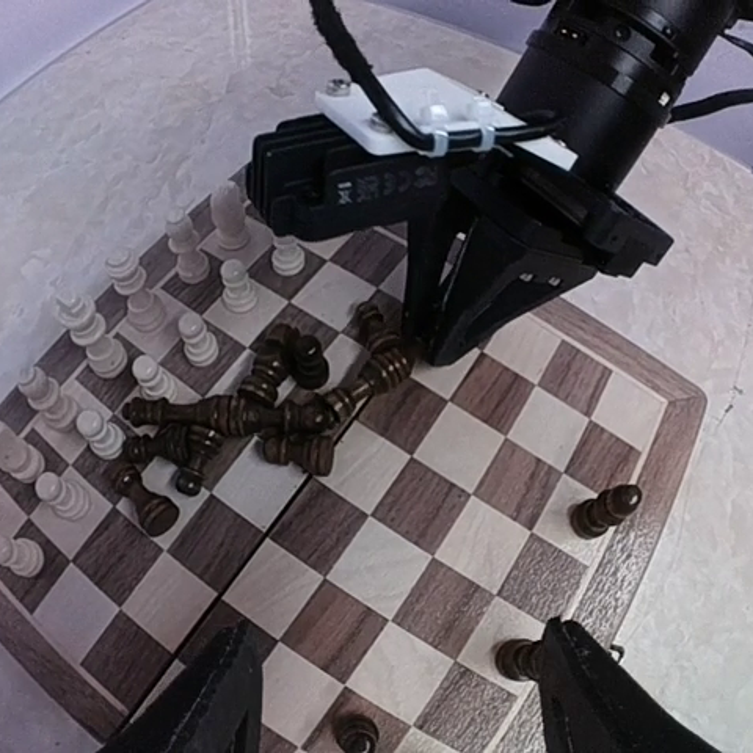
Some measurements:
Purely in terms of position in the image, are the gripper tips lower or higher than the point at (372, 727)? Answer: higher
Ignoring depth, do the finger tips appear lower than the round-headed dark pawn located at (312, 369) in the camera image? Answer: yes
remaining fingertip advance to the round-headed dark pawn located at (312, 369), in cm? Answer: 14.4 cm
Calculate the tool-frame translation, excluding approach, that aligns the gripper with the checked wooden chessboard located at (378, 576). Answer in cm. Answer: 0.6 cm to the left, then 7.2 cm down
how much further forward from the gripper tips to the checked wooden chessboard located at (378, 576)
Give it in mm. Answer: 88 mm
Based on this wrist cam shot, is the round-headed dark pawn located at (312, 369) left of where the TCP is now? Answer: yes
